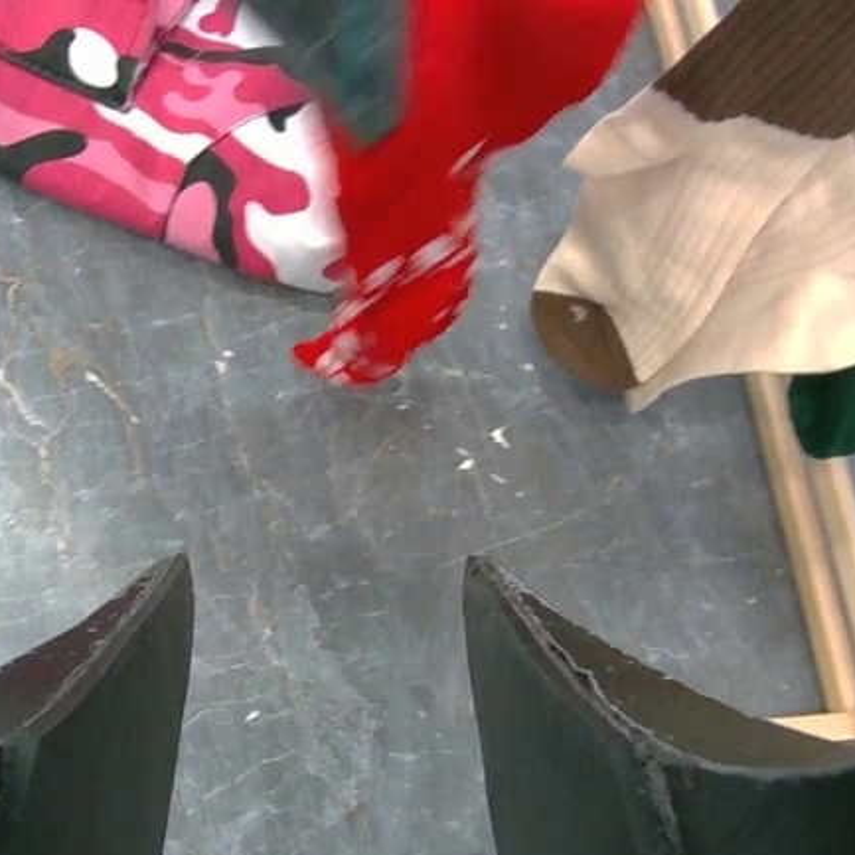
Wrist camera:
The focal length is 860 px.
Prompt: how much do we shift the wrist sideways to center the fingers on the red sock
Report lengths in mm.
Response: Right by 33mm

Prompt: From the tips of the fingers, how far is it to the pink garment at [129, 103]? Report lengths in mm.
Response: 344mm

Prompt: Depth to the red sock, please. Report lengths in mm.
Response: 175mm

